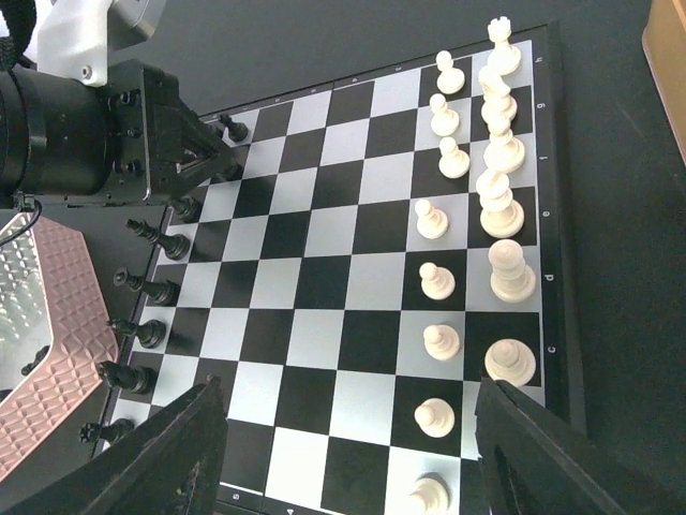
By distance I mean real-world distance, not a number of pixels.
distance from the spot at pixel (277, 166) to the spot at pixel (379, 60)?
The distance of the spot at pixel (277, 166) from the spot at pixel (379, 60) is about 110 mm.

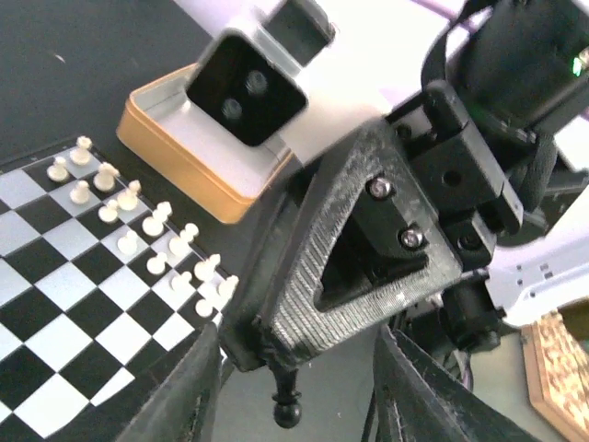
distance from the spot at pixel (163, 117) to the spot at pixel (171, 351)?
The distance of the spot at pixel (163, 117) from the spot at pixel (171, 351) is about 464 mm.

